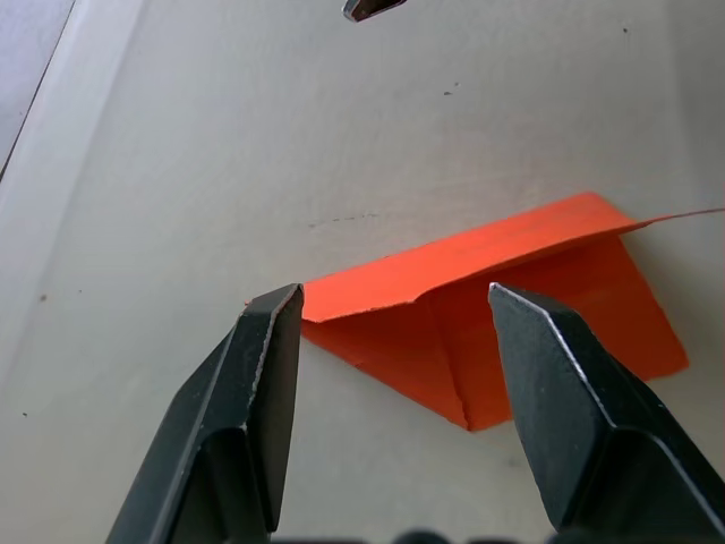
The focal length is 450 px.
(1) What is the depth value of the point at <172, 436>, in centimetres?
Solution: 6.0 centimetres
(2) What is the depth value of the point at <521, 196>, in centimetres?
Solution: 17.2 centimetres
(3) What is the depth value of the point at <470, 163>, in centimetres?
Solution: 18.5 centimetres
